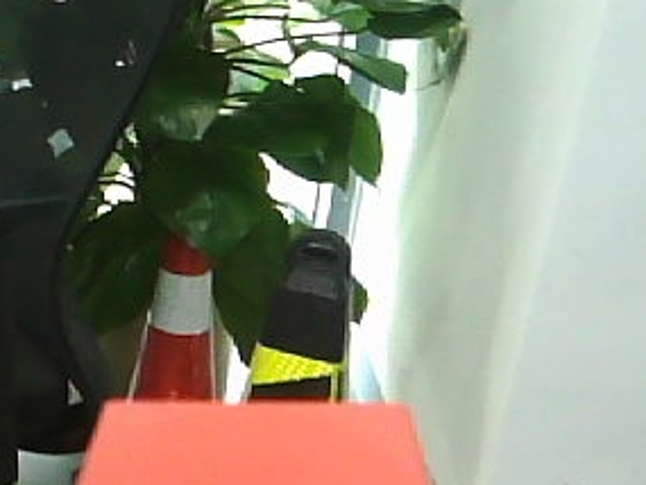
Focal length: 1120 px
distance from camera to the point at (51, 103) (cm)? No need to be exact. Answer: That's 129 cm.
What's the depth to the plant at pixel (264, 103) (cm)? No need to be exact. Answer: It's roughly 154 cm from the lens.
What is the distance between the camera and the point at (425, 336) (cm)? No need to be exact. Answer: 171 cm or so.
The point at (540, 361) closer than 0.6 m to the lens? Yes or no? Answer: no
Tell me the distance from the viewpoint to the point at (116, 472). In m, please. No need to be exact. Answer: Around 0.09 m.
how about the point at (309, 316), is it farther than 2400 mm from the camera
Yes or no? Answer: no
